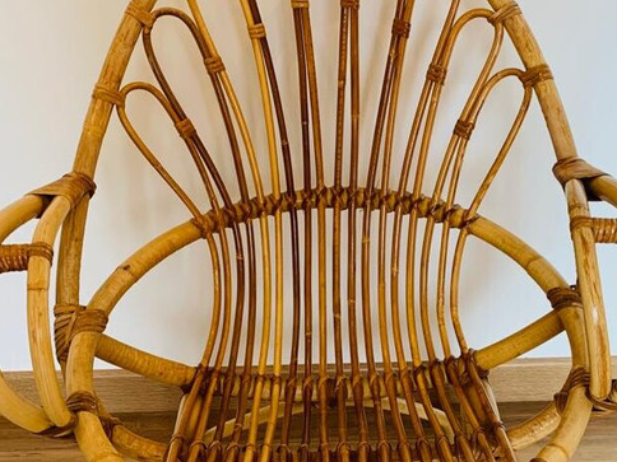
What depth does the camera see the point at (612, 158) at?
66.2 in
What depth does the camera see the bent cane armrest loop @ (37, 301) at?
47.6 in
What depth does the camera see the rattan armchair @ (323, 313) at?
57.1 in
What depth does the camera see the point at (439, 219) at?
57.7 in
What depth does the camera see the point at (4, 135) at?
65.2 in
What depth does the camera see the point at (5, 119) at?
64.8 in
